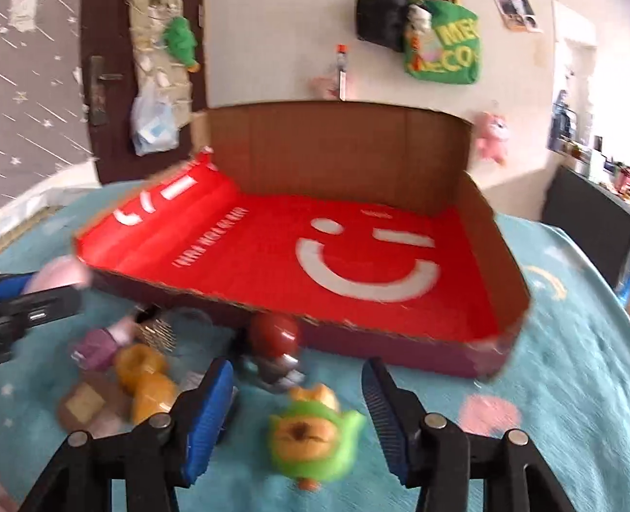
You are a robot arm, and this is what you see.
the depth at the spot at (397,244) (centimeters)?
about 31.6cm
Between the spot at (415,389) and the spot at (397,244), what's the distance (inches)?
about 7.1in
